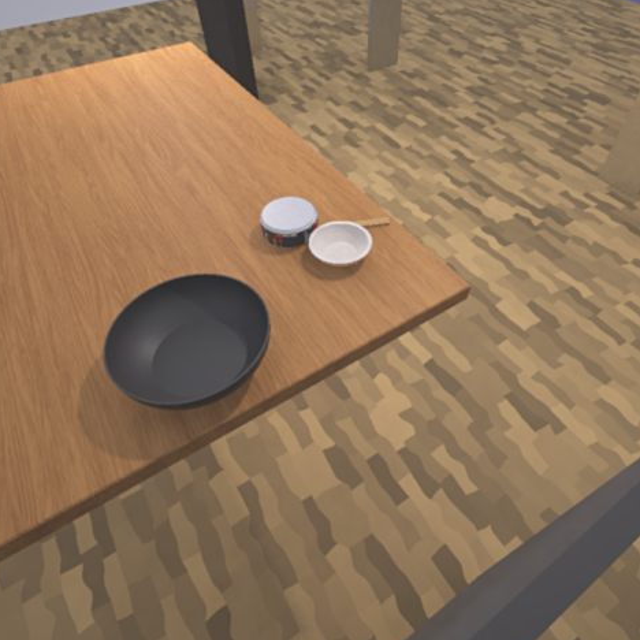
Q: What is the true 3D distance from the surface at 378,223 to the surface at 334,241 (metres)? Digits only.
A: 0.08
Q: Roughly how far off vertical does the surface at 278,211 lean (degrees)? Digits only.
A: 90
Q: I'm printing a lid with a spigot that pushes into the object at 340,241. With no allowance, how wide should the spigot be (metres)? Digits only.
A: 0.08
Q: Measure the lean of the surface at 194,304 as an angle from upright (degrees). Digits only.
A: 46
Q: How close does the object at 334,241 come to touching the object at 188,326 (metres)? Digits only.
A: 0.11
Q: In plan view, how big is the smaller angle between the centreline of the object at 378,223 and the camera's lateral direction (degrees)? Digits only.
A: 8
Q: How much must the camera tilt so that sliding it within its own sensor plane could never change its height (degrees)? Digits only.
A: 39
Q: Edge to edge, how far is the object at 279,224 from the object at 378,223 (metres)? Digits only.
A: 0.04
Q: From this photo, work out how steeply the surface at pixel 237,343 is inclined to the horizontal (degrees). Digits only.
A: 0
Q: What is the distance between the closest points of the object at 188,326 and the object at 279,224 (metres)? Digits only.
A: 0.12
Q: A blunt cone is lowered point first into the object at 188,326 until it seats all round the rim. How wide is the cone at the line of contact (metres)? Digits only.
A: 0.17
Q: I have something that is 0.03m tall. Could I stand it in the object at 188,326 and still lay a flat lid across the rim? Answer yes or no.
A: yes
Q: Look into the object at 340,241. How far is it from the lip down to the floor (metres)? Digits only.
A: 0.02
